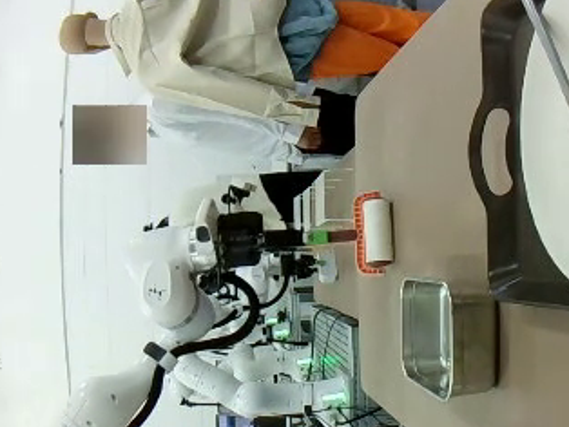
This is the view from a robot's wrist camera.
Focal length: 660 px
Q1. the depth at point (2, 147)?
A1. 363.0cm

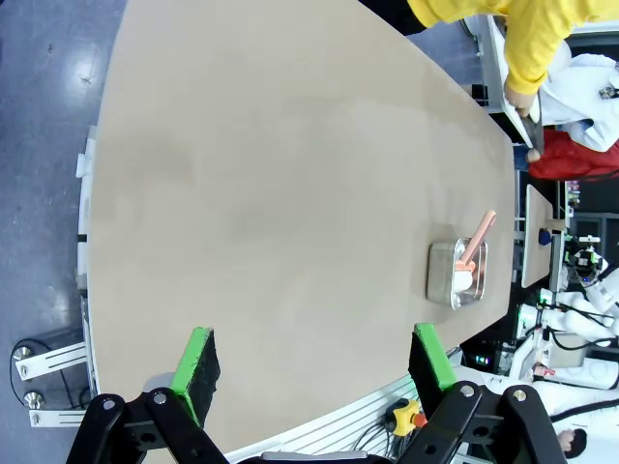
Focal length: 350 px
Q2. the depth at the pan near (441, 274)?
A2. 56.9cm

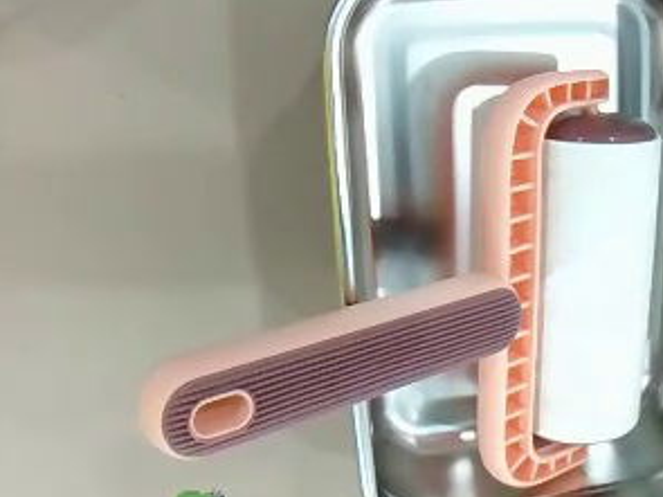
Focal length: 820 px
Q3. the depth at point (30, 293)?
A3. 27.7cm

